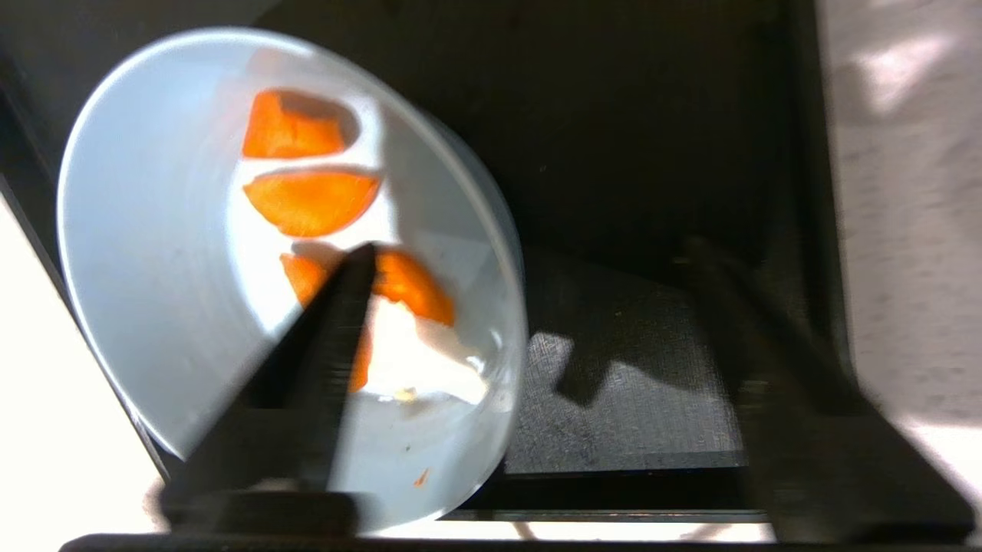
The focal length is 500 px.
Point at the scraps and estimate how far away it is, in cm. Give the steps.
Pixel: (311, 199)
Opposite edges: (255, 207), (373, 201)
Size in pixels = √((373 − 255)² + (207 − 201)²) = 118 px
Actual size ≈ 3.3 cm
Distance = focal length × actual size ÷ size in pixels = 500 × 3.3 ÷ 118 = 14.0 cm
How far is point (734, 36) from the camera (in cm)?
11.1
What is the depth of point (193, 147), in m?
0.120
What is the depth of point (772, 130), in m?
0.115
